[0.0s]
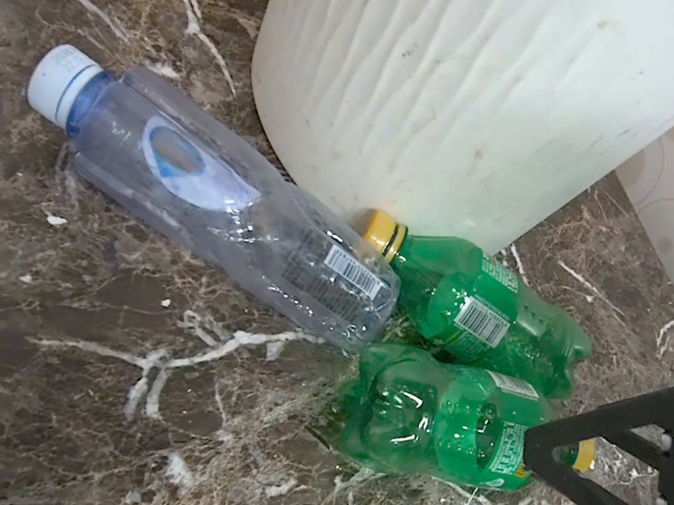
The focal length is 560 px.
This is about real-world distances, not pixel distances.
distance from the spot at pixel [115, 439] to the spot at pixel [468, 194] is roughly 205 mm
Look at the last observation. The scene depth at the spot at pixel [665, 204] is 619 mm.
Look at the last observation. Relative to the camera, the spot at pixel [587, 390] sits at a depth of 401 mm.
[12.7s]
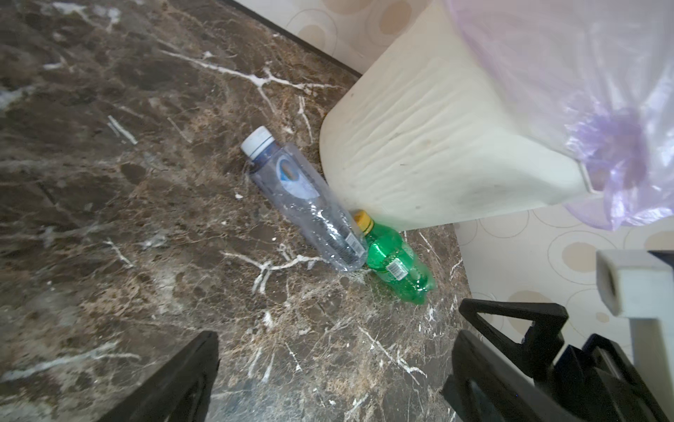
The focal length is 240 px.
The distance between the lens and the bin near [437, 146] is 219 mm.
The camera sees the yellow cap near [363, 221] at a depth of 305 mm.
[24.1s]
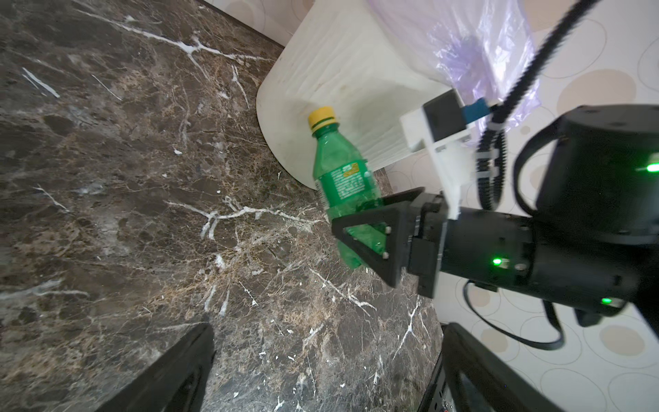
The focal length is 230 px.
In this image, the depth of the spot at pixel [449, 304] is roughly 665 mm.
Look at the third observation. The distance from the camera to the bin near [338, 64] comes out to 251 mm.
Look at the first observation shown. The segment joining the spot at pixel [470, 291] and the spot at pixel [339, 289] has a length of 80 mm.
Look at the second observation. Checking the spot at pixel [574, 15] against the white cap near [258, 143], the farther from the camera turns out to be the white cap near [258, 143].
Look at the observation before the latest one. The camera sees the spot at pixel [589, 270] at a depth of 481 mm.
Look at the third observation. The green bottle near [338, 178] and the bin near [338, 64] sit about 121 mm from each other.
